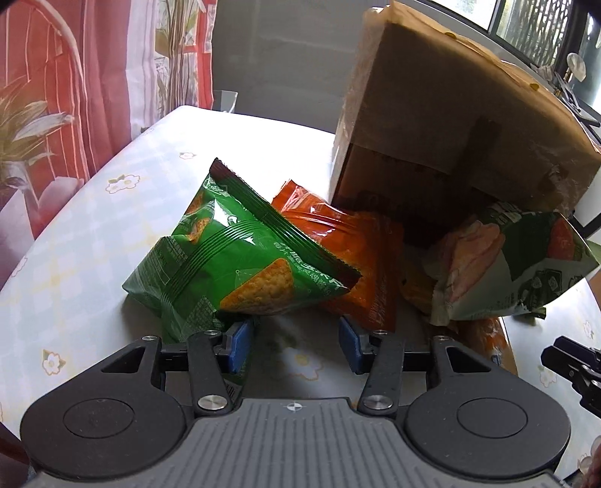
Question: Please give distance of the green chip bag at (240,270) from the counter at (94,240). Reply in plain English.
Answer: The estimated distance from the counter at (94,240) to the green chip bag at (240,270) is 19.4 centimeters.

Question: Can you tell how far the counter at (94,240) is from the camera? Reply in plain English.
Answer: The estimated depth of the counter at (94,240) from the camera is 22.9 centimeters.

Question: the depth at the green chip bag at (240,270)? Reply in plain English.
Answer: The depth of the green chip bag at (240,270) is 14.4 centimeters.

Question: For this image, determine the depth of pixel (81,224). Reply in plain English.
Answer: The z-distance from the camera to pixel (81,224) is 23.8 centimeters.

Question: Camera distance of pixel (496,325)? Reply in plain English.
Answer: The distance between the lens and pixel (496,325) is 20.8 centimeters.

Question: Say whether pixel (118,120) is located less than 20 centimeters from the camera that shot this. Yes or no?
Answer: no

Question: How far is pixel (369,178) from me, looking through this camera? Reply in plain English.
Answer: The z-distance from the camera to pixel (369,178) is 25.2 centimeters.

